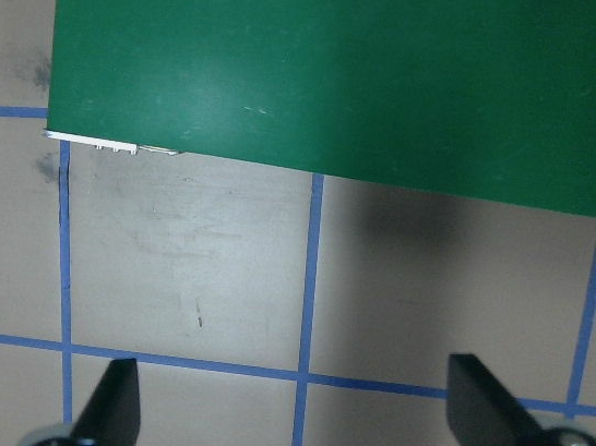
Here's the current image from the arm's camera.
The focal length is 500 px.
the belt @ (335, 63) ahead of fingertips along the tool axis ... 22.2 cm.
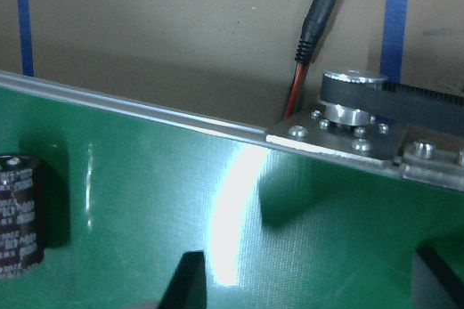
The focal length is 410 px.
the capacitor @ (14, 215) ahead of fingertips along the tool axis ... 2.8 cm.
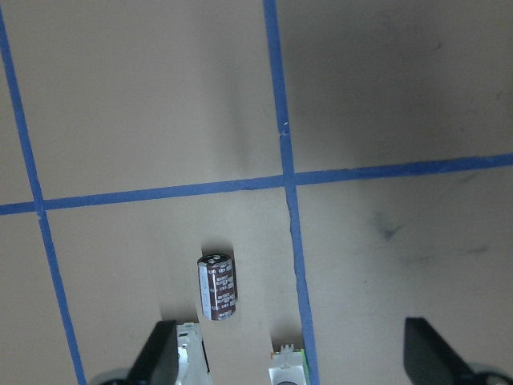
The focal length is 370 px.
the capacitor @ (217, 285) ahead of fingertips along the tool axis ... 15.1 cm.
